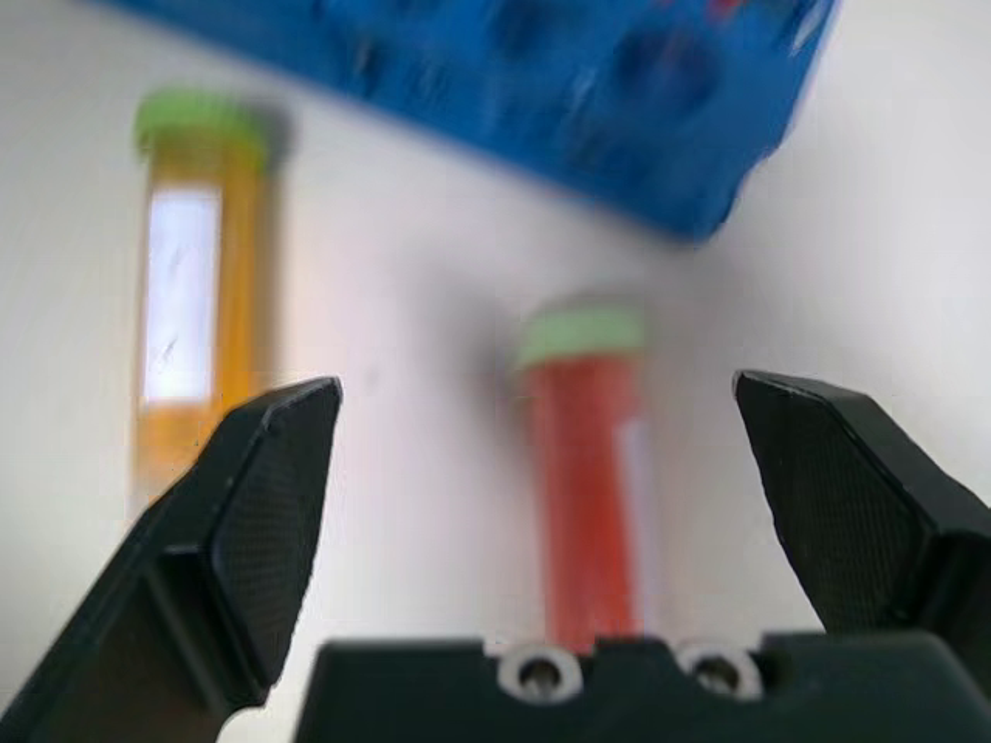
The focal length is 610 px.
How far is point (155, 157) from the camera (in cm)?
15.4
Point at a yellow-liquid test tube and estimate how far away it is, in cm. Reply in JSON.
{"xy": [205, 146], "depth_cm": 15.7}
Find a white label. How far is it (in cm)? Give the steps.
Position in the image: (183, 215)
Edge pixels: (178, 401), (185, 189)
Apparent size = √((185 - 178)² + (401 - 189)²) = 212 px
Physical size ≈ 5.3 cm
Depth = focal length × physical size / apparent size = 610 × 5.3 / 212 = 15.2 cm
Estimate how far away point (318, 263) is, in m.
0.178
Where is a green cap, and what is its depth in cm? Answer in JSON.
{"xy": [593, 328], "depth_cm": 15.9}
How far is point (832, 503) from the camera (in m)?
0.076
